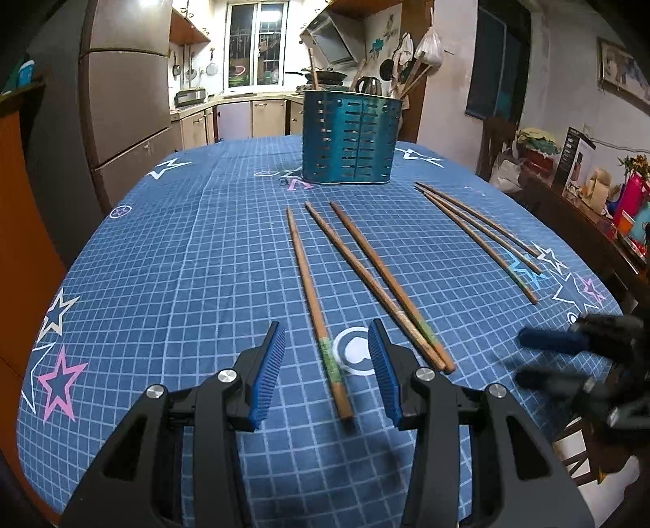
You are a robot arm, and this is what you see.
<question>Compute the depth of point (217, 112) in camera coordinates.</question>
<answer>Depth: 223.1 cm.</answer>
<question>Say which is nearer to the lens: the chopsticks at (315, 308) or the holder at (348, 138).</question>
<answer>The chopsticks is in front.</answer>
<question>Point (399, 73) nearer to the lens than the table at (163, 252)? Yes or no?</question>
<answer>No</answer>
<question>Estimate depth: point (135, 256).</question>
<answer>Approximately 21.0 cm.</answer>
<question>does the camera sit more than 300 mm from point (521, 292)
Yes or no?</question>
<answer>No</answer>
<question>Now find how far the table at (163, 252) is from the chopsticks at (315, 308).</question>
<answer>Around 17.2 cm.</answer>
